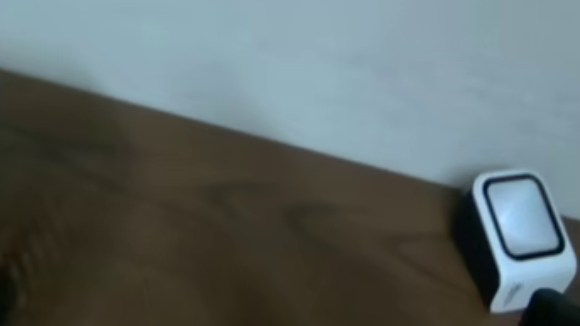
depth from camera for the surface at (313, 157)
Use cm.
66.5 cm
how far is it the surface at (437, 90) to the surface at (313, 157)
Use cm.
16.8 cm
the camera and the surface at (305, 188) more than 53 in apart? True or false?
false
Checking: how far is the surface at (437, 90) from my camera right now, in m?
0.576 m
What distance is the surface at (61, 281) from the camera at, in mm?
509 mm
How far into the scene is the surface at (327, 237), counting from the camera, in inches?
23.5 in
